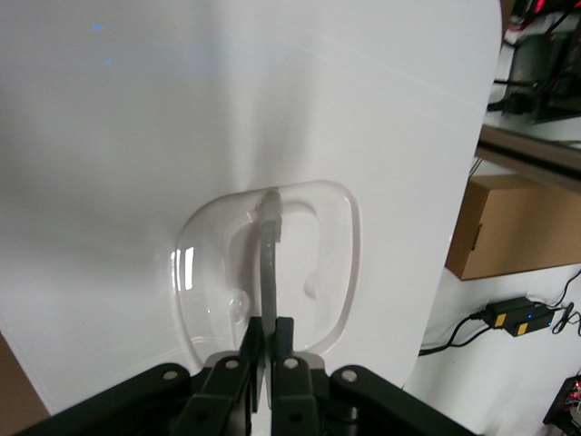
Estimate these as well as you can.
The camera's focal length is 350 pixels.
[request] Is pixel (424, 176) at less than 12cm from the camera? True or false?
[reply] False
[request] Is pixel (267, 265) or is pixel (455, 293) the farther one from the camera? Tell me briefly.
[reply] My answer is pixel (455, 293).
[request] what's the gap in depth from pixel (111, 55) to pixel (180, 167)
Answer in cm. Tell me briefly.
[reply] My estimate is 2.7cm.
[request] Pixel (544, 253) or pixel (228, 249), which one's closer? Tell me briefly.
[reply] Pixel (228, 249).
